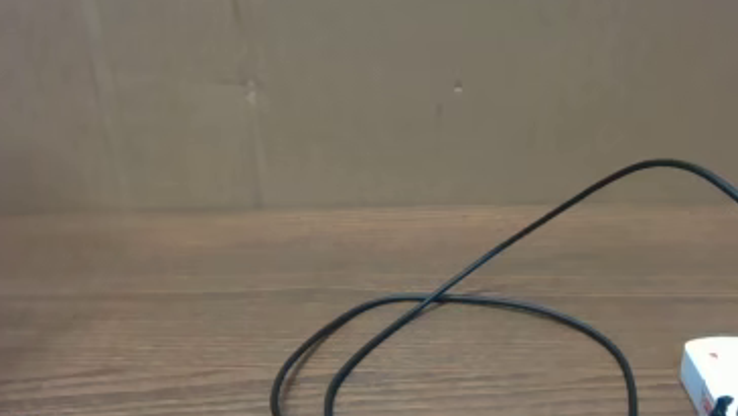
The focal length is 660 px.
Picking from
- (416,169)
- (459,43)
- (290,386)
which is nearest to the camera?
(290,386)

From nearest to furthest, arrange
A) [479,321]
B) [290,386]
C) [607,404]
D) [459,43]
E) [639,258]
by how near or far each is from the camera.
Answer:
[607,404] → [290,386] → [479,321] → [639,258] → [459,43]

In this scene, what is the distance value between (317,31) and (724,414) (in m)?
0.44

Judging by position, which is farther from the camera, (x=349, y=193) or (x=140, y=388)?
(x=349, y=193)

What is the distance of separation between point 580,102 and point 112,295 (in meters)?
0.43

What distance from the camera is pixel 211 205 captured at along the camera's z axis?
67.0cm

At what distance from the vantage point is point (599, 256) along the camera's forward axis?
52.4cm

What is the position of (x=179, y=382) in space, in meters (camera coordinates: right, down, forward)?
(-0.119, 0.109, 0.414)

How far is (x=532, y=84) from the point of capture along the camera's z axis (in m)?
0.59

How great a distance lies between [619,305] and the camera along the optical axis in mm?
457

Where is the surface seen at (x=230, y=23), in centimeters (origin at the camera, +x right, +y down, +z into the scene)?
(-12.4, -16.6, 59.8)

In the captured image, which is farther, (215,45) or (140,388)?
(215,45)

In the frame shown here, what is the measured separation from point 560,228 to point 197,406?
0.34 metres

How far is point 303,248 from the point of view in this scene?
0.58 meters

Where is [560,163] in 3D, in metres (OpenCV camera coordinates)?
(0.180, -0.042, 0.613)

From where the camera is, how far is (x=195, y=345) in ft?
1.48

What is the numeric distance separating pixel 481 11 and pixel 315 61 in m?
0.15

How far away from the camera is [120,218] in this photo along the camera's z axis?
0.66m

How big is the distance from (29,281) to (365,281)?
28.5cm

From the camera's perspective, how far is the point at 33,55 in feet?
2.07

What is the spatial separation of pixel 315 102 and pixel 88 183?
0.831ft

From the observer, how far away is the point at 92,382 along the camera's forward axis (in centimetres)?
42.1

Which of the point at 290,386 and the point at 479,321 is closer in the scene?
the point at 290,386
